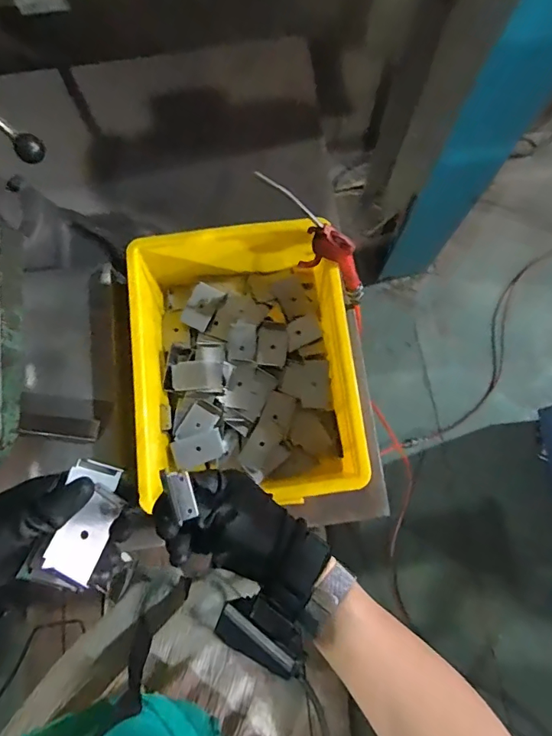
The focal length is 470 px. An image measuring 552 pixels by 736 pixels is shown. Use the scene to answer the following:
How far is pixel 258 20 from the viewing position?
1.084 meters

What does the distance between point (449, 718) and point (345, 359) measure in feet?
1.130

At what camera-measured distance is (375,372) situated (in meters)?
1.469

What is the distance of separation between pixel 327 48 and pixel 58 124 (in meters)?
0.714

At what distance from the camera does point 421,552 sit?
1.304 meters

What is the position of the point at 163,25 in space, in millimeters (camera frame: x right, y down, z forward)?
(-254, -771, 1061)

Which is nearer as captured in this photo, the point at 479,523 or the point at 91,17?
the point at 91,17

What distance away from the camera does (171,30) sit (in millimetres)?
1073

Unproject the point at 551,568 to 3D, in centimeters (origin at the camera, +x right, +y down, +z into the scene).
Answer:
(73.2, 53.3, 125.2)

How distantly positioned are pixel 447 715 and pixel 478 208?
4.495 ft

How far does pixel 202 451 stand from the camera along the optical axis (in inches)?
23.81

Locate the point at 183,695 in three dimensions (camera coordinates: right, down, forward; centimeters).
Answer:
(-9.5, 33.8, 48.7)

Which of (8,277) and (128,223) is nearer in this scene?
(8,277)

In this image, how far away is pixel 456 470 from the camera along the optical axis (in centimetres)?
133.0

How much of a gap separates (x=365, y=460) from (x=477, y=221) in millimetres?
1167

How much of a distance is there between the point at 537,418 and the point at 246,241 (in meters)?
1.089

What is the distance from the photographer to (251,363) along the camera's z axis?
0.639 m

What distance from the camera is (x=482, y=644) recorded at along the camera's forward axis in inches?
46.92

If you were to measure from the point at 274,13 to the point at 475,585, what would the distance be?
148.4cm

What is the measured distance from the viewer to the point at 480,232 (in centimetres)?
141.0

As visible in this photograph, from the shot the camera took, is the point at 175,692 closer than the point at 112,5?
Yes

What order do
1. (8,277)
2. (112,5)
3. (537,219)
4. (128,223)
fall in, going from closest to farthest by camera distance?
(8,277) < (128,223) < (112,5) < (537,219)

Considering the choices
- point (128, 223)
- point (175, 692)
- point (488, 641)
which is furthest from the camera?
point (488, 641)
